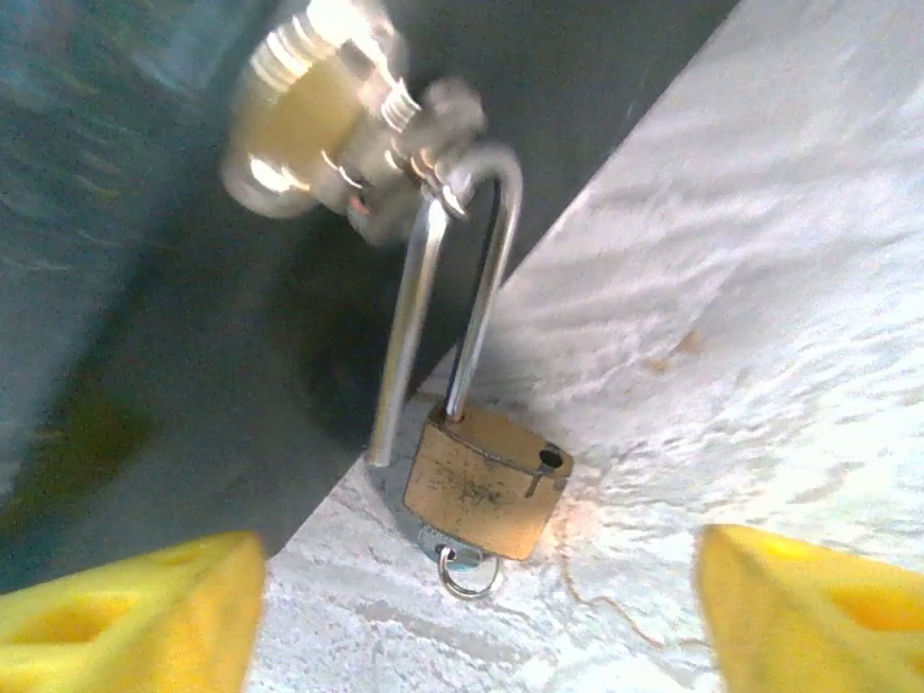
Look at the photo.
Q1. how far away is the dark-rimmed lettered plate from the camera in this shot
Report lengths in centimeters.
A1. no dark-rimmed lettered plate visible

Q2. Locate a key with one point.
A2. (x=465, y=565)

